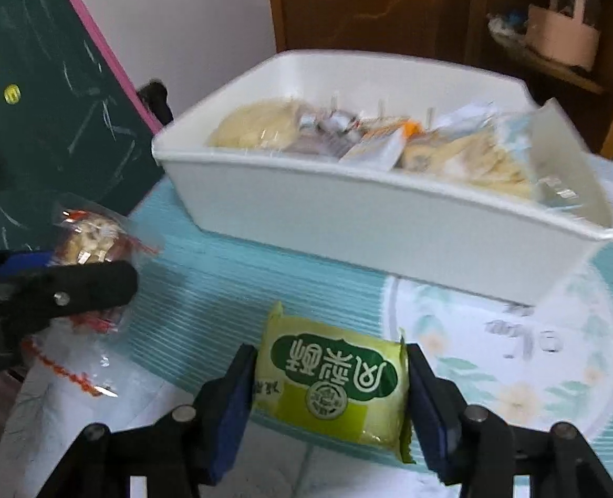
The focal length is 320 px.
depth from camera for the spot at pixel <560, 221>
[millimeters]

Around 121 millimeters

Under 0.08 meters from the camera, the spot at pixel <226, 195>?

No

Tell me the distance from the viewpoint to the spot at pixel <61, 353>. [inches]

Around 7.8 inches

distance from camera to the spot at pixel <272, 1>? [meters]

Around 1.127 meters

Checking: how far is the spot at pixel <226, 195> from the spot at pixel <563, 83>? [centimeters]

Around 117.2 centimeters

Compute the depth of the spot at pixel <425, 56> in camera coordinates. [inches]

Around 43.6 inches

